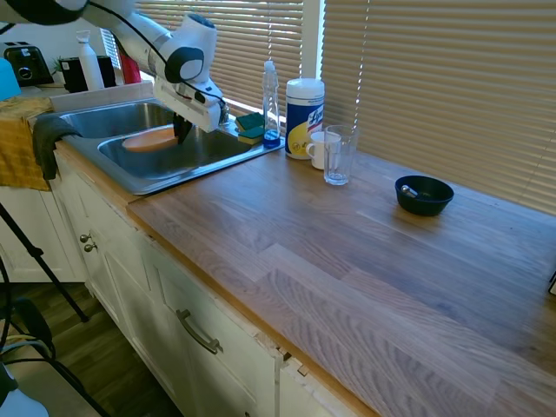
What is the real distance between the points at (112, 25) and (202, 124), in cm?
37.5
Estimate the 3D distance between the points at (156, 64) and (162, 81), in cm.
17.9
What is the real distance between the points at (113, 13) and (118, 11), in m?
0.008
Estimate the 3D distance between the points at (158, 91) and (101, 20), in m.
0.402
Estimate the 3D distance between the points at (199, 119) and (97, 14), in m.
0.401
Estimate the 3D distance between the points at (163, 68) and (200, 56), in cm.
8.4
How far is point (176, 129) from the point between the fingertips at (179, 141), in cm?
4.4
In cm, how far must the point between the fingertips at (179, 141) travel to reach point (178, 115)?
8.5
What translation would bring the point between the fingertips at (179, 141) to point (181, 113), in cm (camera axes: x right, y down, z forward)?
2.8, -5.8, -8.1
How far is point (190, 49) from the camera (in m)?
0.717
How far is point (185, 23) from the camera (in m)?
0.728
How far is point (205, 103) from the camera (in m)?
0.835
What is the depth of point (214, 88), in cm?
86.2
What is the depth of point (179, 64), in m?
0.707
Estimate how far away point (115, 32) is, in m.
0.681
